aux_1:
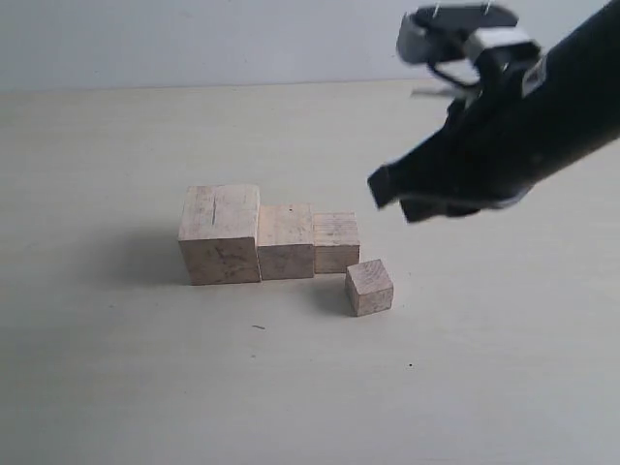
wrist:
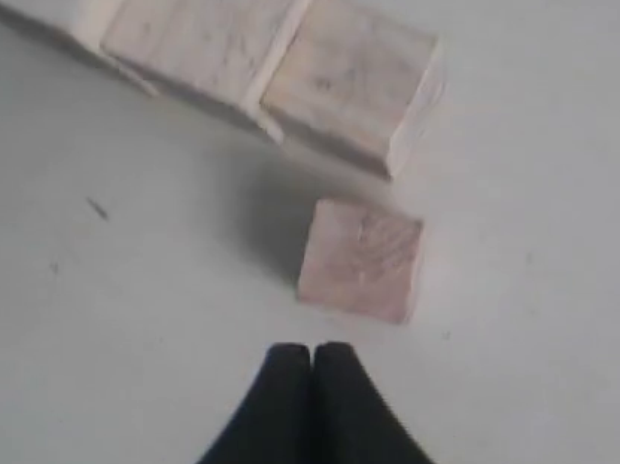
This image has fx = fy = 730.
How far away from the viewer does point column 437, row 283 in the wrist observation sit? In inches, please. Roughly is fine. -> 11 inches
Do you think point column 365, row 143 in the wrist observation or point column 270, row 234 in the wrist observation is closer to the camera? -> Point column 365, row 143 in the wrist observation
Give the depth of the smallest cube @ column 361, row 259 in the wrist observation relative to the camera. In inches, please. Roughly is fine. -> 10 inches
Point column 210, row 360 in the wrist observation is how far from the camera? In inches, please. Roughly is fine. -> 12 inches
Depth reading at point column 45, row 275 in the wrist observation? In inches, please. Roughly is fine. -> 13 inches
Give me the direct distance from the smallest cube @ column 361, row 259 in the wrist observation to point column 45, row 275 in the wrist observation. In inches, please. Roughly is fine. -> 6 inches
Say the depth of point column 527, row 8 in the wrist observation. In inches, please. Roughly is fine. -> 12 inches
